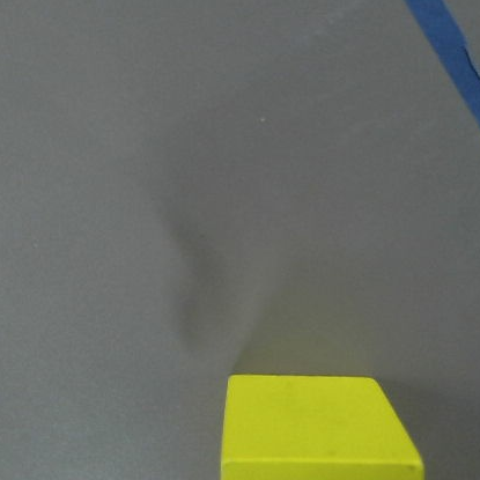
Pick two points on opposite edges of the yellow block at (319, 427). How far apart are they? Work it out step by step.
Real size ≈ 4.9 cm
Edge pixels: (224, 427), (403, 427)
Size in pixels = 403 - 224 = 179 px
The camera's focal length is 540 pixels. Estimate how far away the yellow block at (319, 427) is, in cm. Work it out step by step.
Distance from the camera = focal length * real size / size in pixels = 540 * 4.9 / 179 = 14.8 cm
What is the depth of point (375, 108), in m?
0.17
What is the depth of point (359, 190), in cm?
17.6
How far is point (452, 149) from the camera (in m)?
0.17
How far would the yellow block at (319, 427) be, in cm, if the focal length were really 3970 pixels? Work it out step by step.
Distance from the camera = focal length * real size / size in pixels = 3970 * 4.9 / 179 = 108.7 cm
